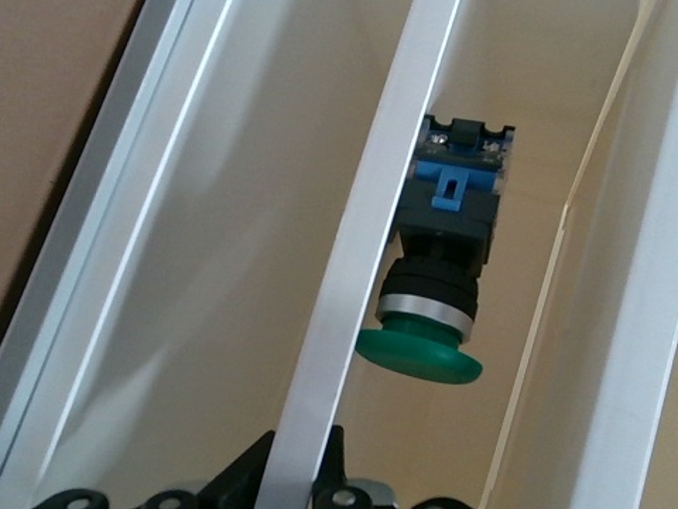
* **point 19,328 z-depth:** 14 cm
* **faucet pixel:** Not visible
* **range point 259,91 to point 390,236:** 8 cm
